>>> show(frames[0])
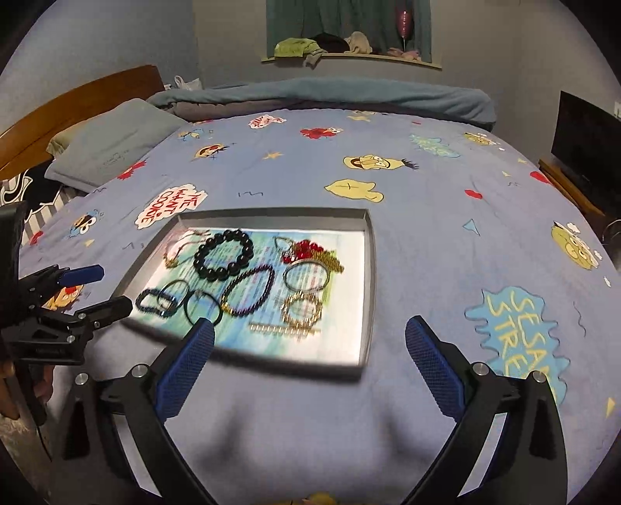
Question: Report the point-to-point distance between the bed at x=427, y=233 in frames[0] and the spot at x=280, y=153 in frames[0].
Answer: 41.4 centimetres.

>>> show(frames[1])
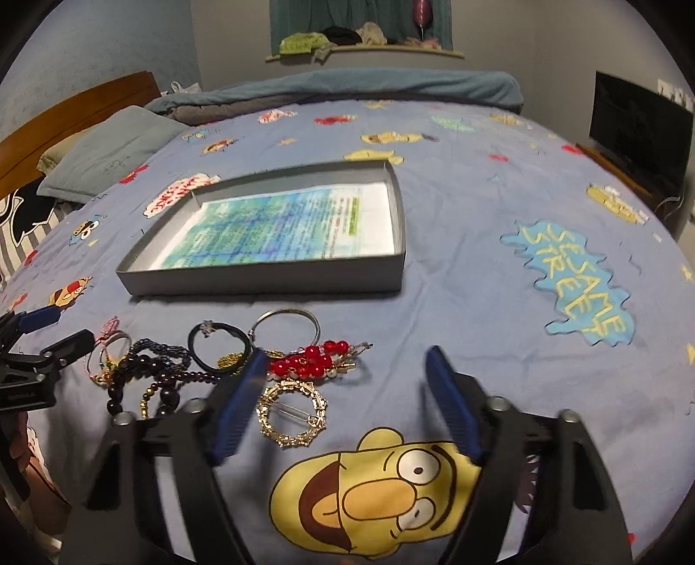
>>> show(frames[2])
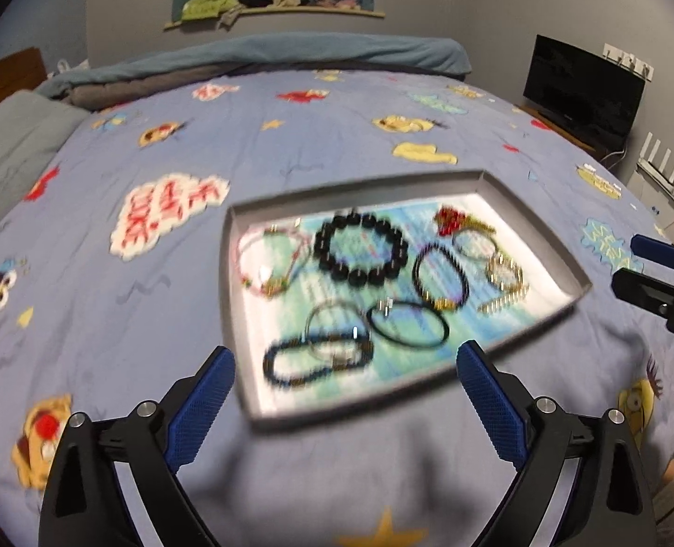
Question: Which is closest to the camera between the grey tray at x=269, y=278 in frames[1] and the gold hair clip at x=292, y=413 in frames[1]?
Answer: The gold hair clip.

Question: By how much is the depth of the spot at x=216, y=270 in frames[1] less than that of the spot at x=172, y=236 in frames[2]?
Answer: 6.8 centimetres.

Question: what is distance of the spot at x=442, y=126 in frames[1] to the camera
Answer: 54.8 centimetres.

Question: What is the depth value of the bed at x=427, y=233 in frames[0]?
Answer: 28.9 centimetres.

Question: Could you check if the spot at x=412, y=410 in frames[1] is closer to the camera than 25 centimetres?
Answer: Yes.

